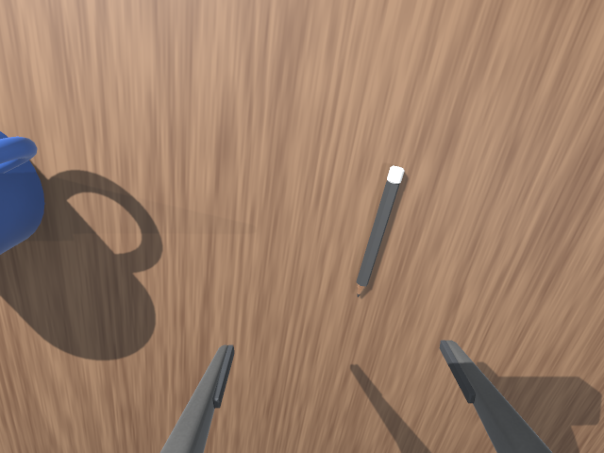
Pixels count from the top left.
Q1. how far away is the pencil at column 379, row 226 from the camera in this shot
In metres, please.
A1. 0.214 m

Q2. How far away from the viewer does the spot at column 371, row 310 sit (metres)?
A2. 0.249 m

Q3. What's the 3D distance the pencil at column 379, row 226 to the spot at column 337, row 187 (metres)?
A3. 0.036 m

